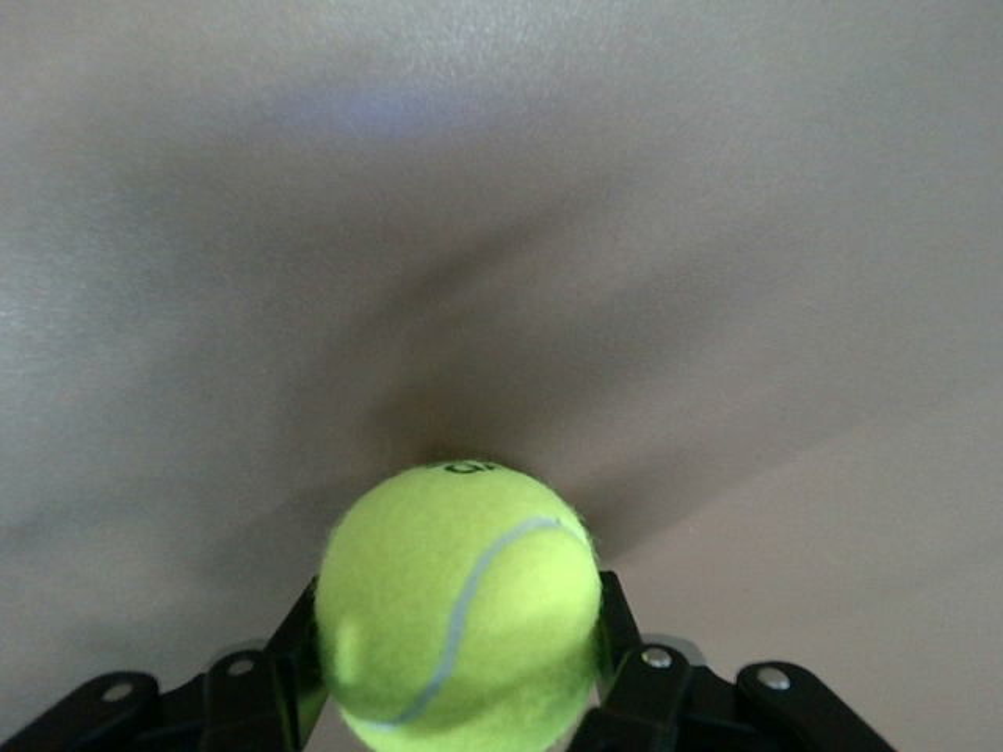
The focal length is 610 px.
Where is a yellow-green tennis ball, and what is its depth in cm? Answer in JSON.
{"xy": [458, 596], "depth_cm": 11.5}
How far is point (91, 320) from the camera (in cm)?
13.5
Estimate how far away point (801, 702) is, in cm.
9.8
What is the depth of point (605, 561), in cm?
18.1
